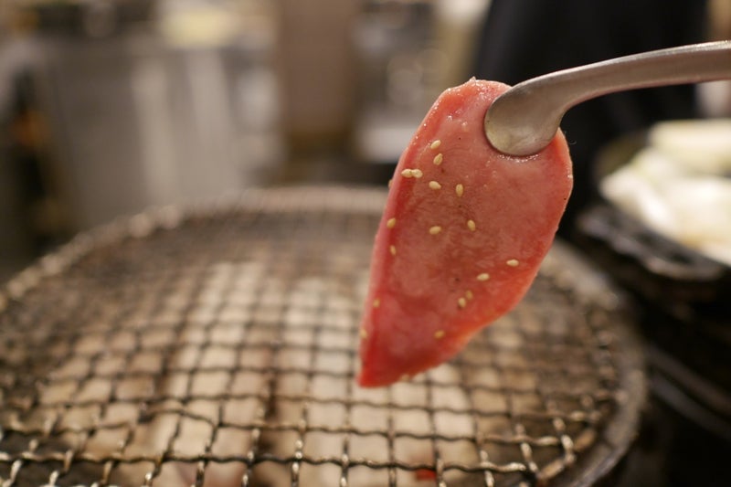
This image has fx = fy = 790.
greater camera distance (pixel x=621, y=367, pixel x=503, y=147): Pixel x=621, y=367.
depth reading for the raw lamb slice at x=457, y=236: 22 centimetres.
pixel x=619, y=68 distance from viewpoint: 18 centimetres.
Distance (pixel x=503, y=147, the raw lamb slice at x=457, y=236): 3 centimetres.
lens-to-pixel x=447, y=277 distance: 23 centimetres.
